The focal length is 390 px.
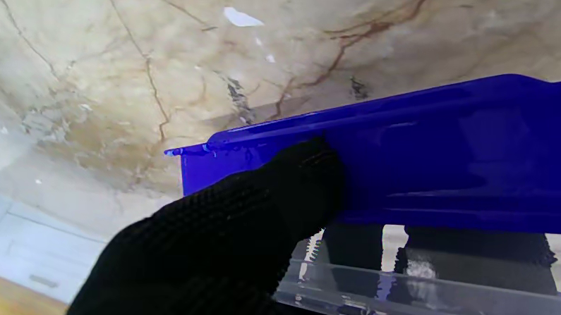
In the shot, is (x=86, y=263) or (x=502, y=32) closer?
(x=502, y=32)

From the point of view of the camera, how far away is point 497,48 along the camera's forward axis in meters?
0.09

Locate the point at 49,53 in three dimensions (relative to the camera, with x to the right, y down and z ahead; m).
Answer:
(-0.108, -0.049, 0.192)

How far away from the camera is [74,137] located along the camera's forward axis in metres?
0.29

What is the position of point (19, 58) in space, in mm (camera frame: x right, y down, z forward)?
(-134, -51, 210)

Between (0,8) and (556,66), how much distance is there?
20.8cm

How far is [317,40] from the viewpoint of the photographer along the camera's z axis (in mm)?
116

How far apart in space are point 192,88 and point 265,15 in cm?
6.4

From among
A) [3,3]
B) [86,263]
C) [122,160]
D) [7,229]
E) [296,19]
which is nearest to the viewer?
[296,19]

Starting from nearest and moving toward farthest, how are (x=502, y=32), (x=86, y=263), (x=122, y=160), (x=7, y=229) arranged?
(x=502, y=32), (x=122, y=160), (x=86, y=263), (x=7, y=229)

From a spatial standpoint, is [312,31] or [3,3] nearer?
[312,31]

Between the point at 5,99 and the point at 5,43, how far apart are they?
9.5 centimetres

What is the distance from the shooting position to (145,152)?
265mm

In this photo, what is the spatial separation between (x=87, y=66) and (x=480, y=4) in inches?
6.73

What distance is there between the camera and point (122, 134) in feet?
0.82

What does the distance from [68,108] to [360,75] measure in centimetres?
19.7

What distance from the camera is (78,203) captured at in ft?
1.87

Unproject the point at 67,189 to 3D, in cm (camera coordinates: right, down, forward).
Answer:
(-26.4, 4.1, 50.5)

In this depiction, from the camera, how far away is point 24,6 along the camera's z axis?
163 millimetres

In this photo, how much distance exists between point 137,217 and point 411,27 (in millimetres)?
464

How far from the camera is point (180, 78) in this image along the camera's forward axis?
166 millimetres

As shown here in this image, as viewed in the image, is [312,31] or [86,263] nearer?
[312,31]

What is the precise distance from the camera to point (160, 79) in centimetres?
17.4
